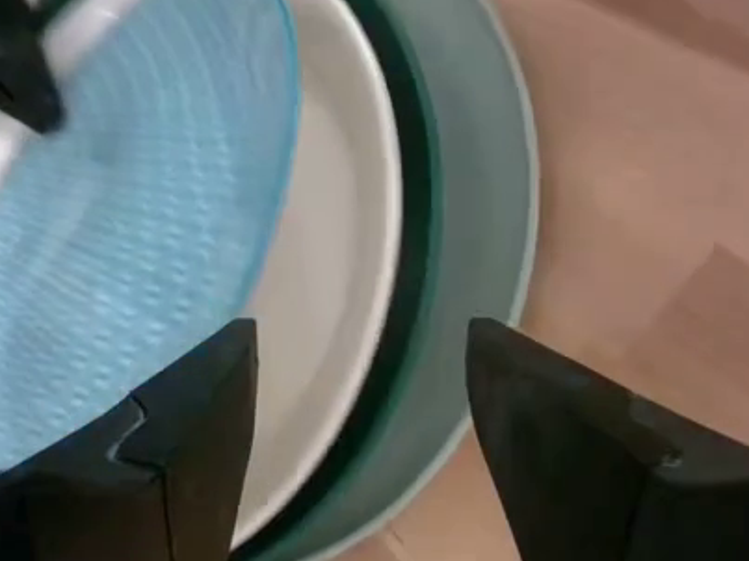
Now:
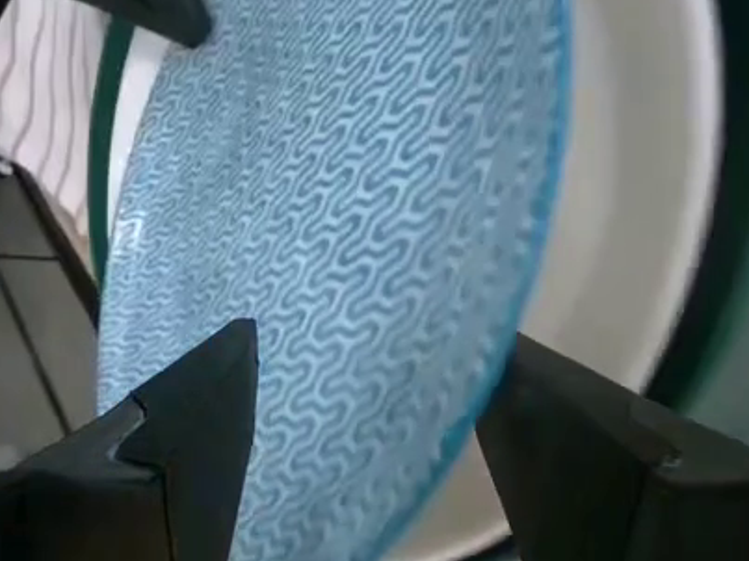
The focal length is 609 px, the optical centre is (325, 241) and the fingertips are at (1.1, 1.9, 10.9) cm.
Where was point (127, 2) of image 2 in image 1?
out of view
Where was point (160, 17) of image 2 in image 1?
[18, 106]
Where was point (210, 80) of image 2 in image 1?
[63, 165]
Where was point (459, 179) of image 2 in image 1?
[247, 246]
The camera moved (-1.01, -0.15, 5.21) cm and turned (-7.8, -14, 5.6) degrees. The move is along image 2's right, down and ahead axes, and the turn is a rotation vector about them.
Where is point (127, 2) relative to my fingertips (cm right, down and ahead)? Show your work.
Match in image 1: out of view, so can't triangulate
Depth ~ 21.9 cm
Right of the camera = (x - centre x) * depth / focal length = (127 - 325) * 21.9 / 609 = -7.1 cm
Down from the camera = (y - centre y) * depth / focal length = (2 - 241) * 21.9 / 609 = -8.6 cm
From the fingertips = (right, down, depth) - fingertips = (-7.1, -8.6, 21.9) - (1.1, 1.9, 10.9) = (-8.2, -10.5, 11.0) cm
Between the fingers? no
